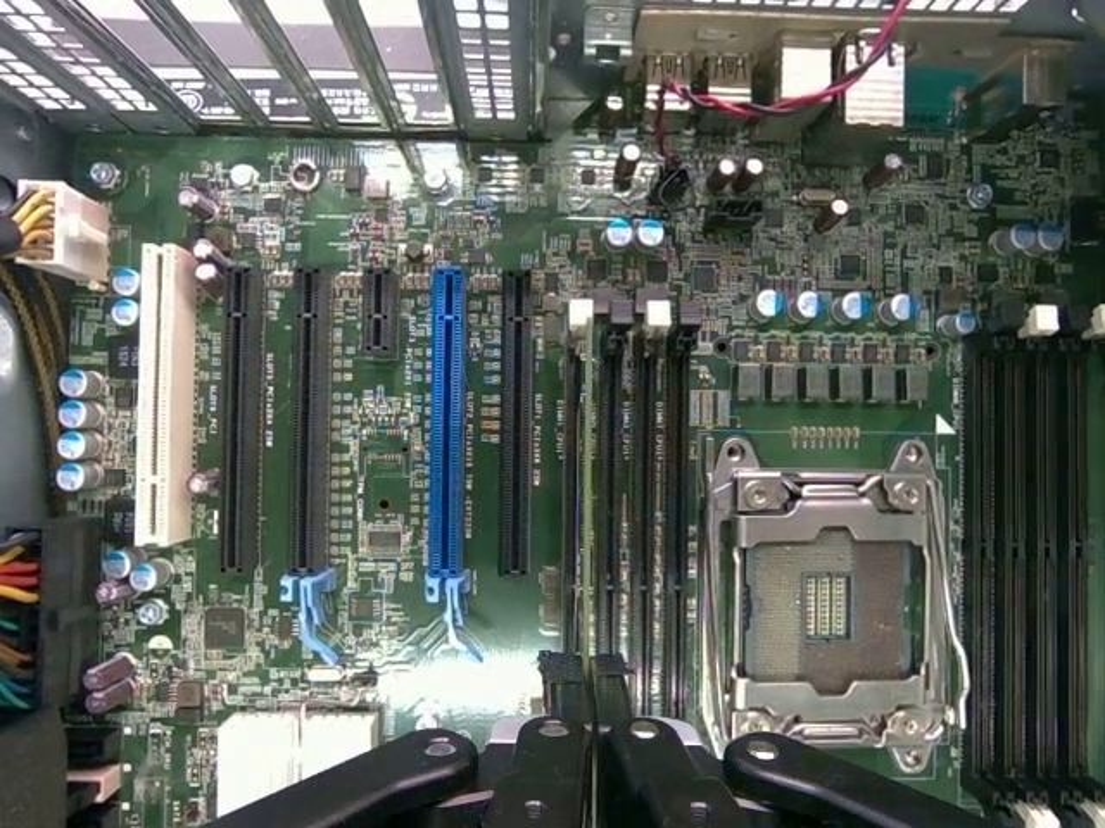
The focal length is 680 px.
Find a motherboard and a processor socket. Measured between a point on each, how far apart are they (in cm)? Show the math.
Motherboard: pixel (489, 406), depth ≈ 20.7 cm
Processor socket: pixel (826, 587), depth ≈ 20.7 cm
Gap across the image ≈ 11.7 cm
Depth gap = 20.7 - 20.7 = 0.0 cm
Straight-line distance = sqrt(gap across the image^2 + depth gap^2) = sqrt(11.7^2 + 0.0^2) = 11.7 cm
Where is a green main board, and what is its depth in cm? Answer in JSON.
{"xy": [530, 211], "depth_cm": 20.9}
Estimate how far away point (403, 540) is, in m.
0.206
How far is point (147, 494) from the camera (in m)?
0.190
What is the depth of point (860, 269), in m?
0.212
